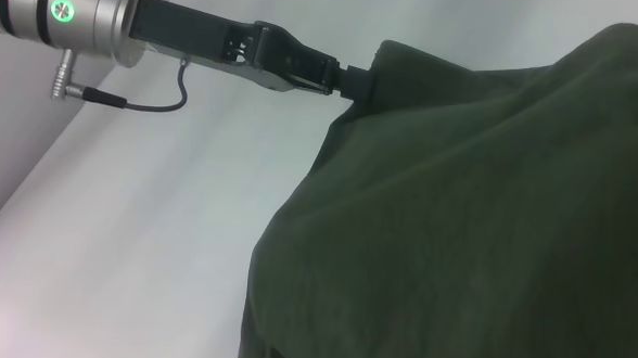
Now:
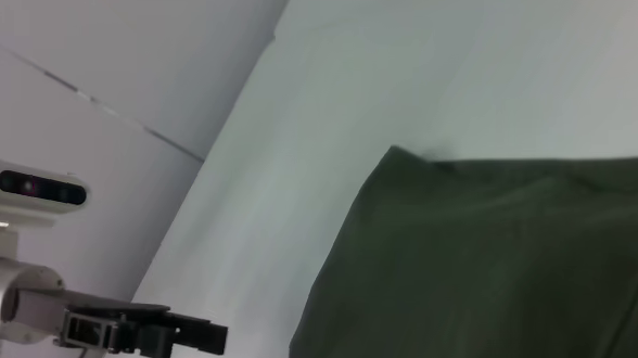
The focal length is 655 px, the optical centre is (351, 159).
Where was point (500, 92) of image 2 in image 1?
out of view
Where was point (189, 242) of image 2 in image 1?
[107, 114]
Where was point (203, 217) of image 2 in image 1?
[126, 92]
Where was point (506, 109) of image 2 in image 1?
[449, 6]
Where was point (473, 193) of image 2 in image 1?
[403, 75]
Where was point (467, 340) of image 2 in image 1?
[371, 196]
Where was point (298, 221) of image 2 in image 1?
[225, 98]
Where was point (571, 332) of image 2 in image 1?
[468, 189]
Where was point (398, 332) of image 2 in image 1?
[307, 189]
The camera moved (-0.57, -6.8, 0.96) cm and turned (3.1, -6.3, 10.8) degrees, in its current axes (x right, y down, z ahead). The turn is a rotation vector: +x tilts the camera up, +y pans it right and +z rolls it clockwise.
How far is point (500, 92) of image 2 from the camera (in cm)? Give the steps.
Match in image 1: out of view, so can't triangulate
Estimated depth: about 49.3 cm
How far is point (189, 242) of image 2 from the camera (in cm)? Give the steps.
Match in image 1: (107, 114)
Lens distortion: small
With the camera's turn undone = (107, 114) rotated by (-3.1, 6.3, -10.8) degrees = (185, 189)
Parallax in y = 189 - 242 = -53 px
Pixels from centre = 189 - 159 = 30 px
Depth = (focal length * move down - pixels from centre * move ahead) / parallax = (655 * (-6.8) - 30 * 0.96) / (-53) = (-4454 - 28.8) / (-53) = -4482.8 / (-53) = 84.6 cm
